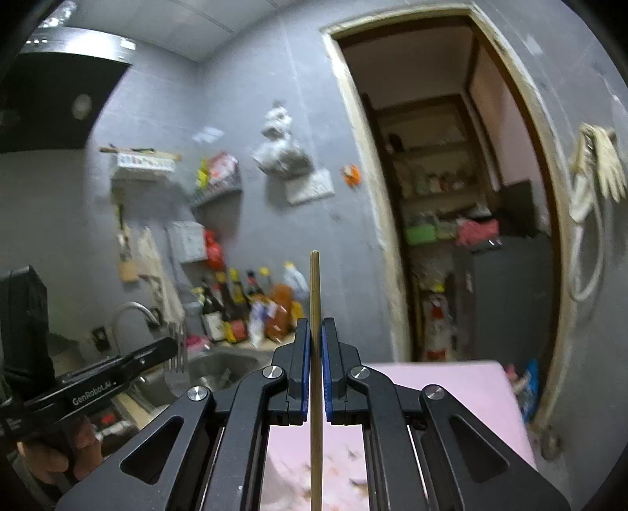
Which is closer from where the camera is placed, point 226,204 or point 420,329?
point 226,204

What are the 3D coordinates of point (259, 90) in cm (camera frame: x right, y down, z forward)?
(-22.9, -75.4, 85.0)

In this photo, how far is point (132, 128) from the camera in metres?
0.677

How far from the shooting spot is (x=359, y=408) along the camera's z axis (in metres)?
0.067

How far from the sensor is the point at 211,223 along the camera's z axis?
41.88 inches

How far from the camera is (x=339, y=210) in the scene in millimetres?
801

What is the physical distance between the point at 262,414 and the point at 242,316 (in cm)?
83.4

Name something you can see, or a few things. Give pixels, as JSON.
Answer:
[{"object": "wooden chopstick", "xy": [315, 291]}]

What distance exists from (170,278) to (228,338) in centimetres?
33.1

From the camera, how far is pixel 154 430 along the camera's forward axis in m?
0.046

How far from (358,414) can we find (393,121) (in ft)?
7.483

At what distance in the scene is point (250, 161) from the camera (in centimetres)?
92.0

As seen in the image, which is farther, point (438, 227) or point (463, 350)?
point (438, 227)

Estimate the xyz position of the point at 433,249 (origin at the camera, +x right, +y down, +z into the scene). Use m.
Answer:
(1.007, -0.105, 1.807)

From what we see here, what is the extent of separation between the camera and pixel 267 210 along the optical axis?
91.7 centimetres

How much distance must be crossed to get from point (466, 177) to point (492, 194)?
27.6cm

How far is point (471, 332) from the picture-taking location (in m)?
1.043

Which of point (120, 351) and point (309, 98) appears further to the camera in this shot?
point (309, 98)
